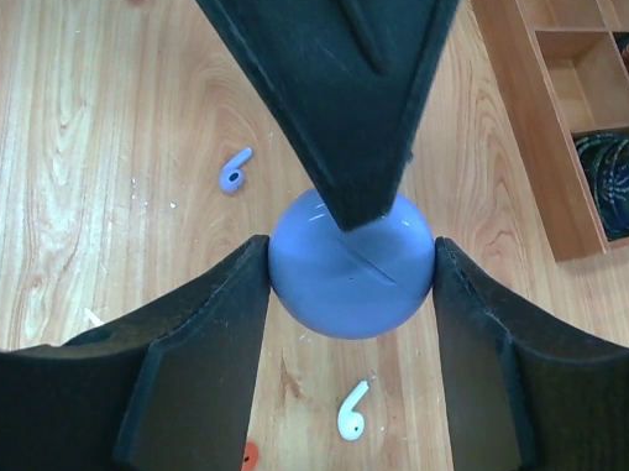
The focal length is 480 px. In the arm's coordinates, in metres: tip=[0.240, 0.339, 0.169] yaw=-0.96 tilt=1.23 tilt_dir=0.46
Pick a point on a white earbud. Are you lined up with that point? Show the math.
White earbud: pixel (350, 420)
Going straight down, the gripper lands at: (352, 249)
Error right in the image ≈ 0.052 m
Error up in the image ≈ -0.067 m
Image right, in the arm's axes = (cos(yaw), sin(yaw)) = (cos(-0.96), sin(-0.96)) = (0.574, -0.819)
Image up, in the arm's axes = (-sin(yaw), cos(yaw)) = (0.819, 0.574)
Move = error right × image right + error up × image up = 0.052 × (0.574, -0.819) + (-0.067) × (0.819, 0.574) = (-0.025, -0.081) m
New position = tip + move = (0.240, 0.339) + (-0.025, -0.081) = (0.215, 0.258) m
Length of the move = √((-0.025)² + (-0.081)²) = 0.085 m
Lined up (within 0.02 m)? 0.085 ≥ 0.02, so no
